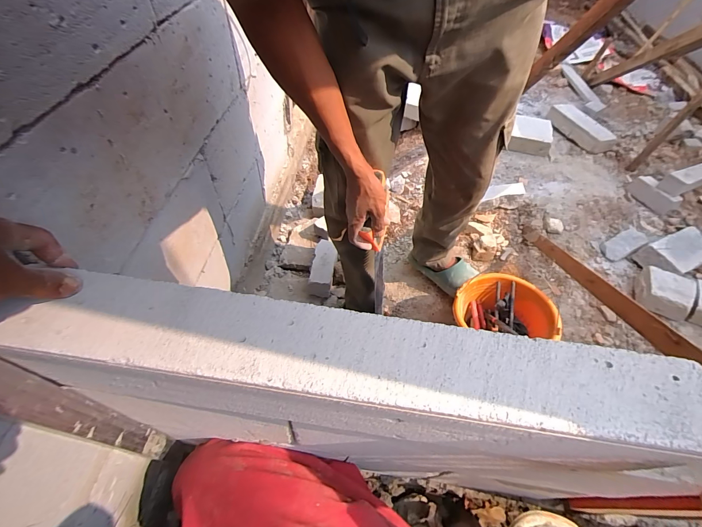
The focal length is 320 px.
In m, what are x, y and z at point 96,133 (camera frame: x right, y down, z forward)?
(-0.308, -0.157, 0.391)

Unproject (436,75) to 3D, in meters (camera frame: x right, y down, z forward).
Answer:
(0.131, -0.288, 0.498)

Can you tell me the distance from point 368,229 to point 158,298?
37.3 centimetres

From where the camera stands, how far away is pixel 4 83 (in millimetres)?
285

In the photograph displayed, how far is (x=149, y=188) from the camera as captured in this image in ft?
1.643

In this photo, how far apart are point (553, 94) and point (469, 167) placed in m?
1.875

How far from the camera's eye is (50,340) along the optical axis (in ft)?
0.820

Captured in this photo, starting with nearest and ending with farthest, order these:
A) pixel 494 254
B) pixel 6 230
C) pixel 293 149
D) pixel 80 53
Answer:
pixel 6 230
pixel 80 53
pixel 494 254
pixel 293 149

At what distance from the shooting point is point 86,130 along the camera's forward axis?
37.9 centimetres

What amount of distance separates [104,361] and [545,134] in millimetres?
1783

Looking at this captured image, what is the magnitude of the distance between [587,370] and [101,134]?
0.573 m

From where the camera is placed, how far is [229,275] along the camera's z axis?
33.63 inches

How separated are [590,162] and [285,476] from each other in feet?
5.807

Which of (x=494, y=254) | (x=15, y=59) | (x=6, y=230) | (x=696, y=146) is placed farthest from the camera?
(x=696, y=146)

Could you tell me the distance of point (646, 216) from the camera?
129.6 centimetres

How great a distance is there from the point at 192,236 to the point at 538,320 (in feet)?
2.857

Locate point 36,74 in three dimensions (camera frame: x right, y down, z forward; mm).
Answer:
(-303, -182, 312)

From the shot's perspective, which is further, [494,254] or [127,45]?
[494,254]

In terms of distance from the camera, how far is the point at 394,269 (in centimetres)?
119.1

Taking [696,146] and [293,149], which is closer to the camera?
[293,149]

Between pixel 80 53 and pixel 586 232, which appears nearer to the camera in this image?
pixel 80 53

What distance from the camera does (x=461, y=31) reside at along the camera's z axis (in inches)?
17.86

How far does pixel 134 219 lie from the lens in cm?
47.7
